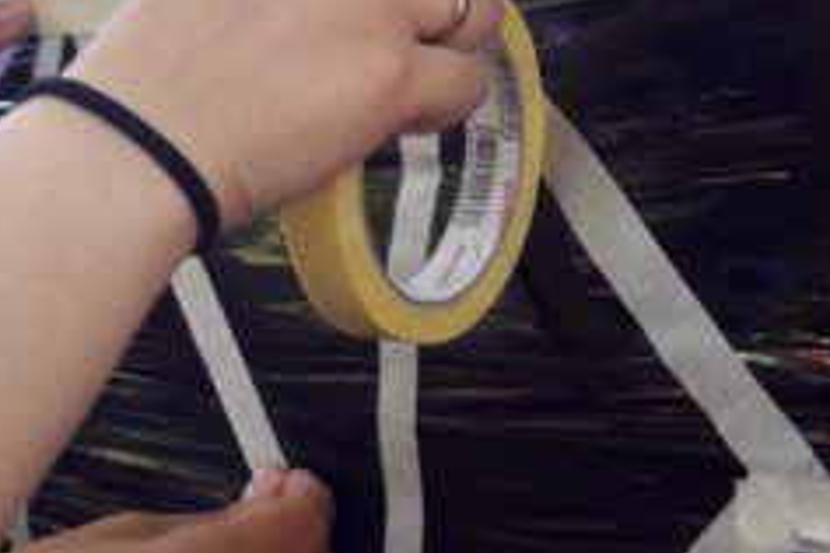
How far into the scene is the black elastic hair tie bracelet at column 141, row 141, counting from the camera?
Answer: 591 millimetres
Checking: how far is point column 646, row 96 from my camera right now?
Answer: 698 millimetres
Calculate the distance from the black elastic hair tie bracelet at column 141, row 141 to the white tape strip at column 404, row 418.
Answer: 238 millimetres
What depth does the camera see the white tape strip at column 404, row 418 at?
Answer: 793 millimetres
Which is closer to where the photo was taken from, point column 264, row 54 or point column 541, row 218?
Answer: Point column 264, row 54
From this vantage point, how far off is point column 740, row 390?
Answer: 688 millimetres
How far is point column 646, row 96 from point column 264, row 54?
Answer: 163 millimetres
